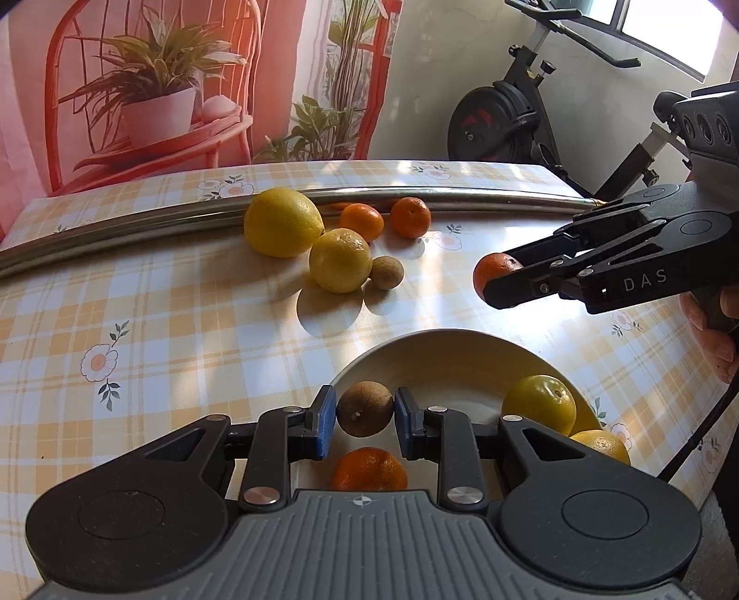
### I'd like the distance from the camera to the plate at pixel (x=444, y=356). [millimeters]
about 216 mm

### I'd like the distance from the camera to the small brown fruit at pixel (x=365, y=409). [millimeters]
about 141 mm

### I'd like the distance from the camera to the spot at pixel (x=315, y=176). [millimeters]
about 386 mm

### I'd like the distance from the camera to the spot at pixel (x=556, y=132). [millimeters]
about 1101 mm

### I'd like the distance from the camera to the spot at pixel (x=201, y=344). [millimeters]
about 210 mm

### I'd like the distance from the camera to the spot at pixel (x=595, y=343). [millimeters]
about 272 mm

